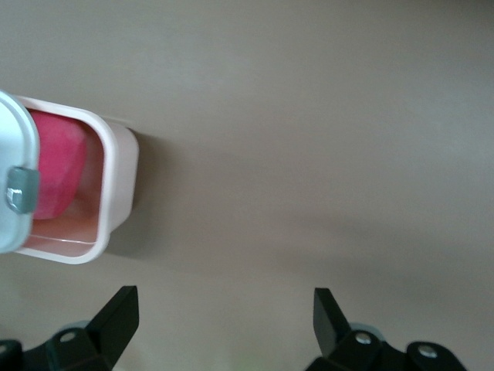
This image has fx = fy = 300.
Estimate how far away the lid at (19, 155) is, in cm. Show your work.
Physical span ≈ 19.5 cm
Edge pixels: (19, 103), (19, 246)
Apparent span = 246 − 103 = 143 px
Depth = focal length × physical span / apparent span = 300 × 19.5 / 143 = 40.9 cm
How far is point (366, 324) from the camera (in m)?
0.59
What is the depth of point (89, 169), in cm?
54.8
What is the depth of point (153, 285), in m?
0.61
